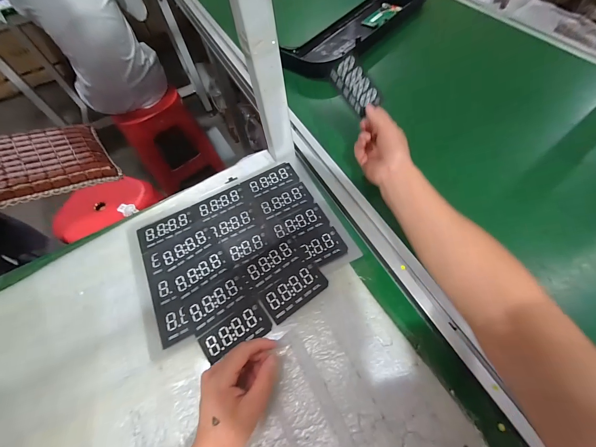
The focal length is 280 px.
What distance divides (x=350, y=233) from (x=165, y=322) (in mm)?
295

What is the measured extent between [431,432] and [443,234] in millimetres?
213

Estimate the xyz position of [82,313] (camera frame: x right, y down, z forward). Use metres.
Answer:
(-0.321, 0.134, 0.410)

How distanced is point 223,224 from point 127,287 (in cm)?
16.7

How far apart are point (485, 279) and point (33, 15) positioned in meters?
1.430

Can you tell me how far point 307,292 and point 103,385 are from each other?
0.946 feet

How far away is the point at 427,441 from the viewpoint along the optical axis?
0.959 feet

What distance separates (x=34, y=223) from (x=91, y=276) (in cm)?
135.2

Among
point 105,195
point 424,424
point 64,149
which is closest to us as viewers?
point 424,424

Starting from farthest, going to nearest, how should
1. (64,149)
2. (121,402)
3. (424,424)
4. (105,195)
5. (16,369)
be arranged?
1. (105,195)
2. (64,149)
3. (16,369)
4. (121,402)
5. (424,424)

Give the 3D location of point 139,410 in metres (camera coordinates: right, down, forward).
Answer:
(-0.194, 0.228, 0.335)

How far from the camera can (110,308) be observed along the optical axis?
1.314ft

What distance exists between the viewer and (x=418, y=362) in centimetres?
33.0

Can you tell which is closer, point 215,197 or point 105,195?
point 215,197

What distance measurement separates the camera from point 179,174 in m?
1.355

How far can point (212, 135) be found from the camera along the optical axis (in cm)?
174.8

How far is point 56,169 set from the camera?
1.933ft

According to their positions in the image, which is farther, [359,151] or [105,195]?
[105,195]

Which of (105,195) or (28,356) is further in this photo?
(105,195)

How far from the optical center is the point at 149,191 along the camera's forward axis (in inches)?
40.06

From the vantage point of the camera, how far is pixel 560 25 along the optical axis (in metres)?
1.072

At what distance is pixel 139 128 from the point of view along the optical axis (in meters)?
1.197

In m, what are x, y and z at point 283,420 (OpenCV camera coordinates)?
(-0.017, 0.227, 0.317)
